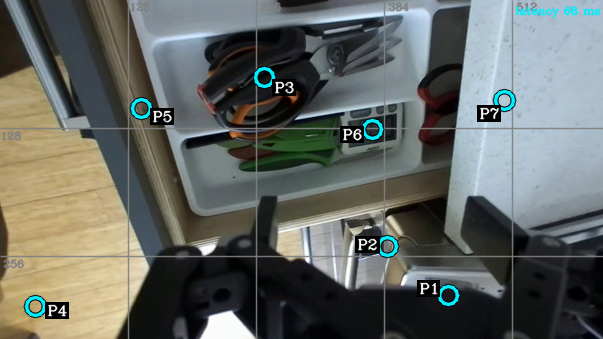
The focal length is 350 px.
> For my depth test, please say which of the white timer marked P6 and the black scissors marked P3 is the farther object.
The white timer.
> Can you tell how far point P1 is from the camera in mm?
93 mm.
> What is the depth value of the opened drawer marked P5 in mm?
295 mm.
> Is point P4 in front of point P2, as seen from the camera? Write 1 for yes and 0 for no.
0
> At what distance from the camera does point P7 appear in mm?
281 mm.
